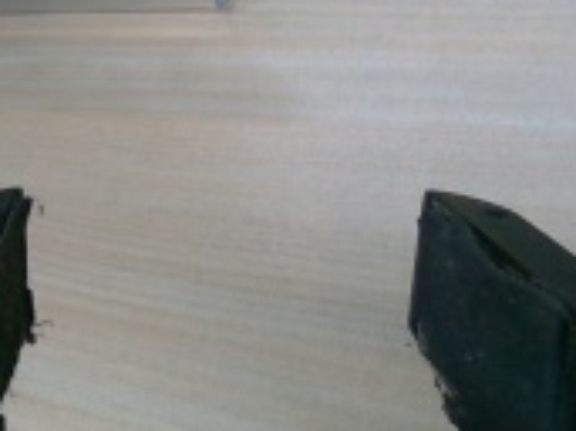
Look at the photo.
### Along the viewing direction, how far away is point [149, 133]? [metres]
0.195 metres

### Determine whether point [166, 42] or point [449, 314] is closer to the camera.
point [449, 314]

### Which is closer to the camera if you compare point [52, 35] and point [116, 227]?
point [116, 227]

